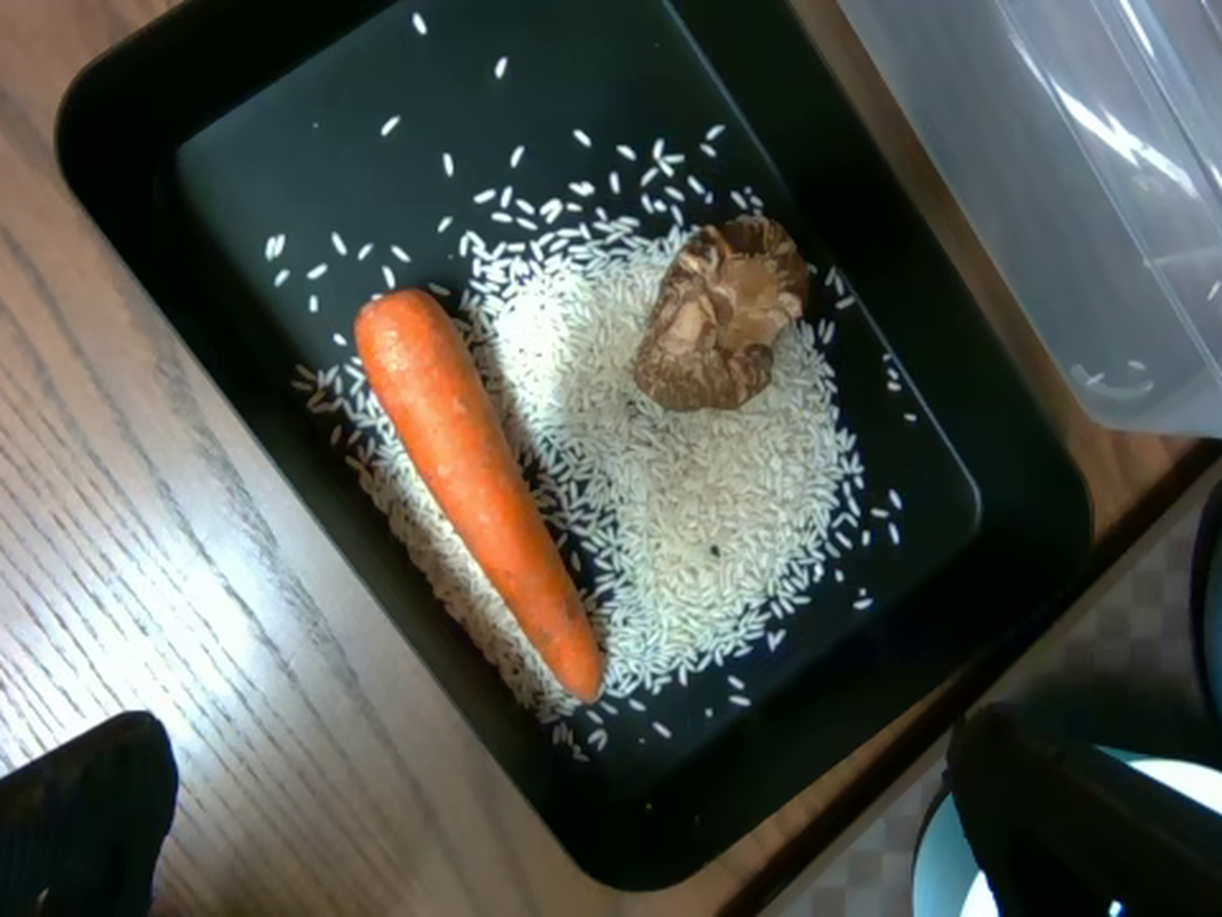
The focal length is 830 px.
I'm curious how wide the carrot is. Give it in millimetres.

about 24 millimeters

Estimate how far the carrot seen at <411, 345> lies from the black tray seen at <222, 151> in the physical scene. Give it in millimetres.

about 88 millimeters

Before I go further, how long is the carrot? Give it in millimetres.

about 132 millimeters

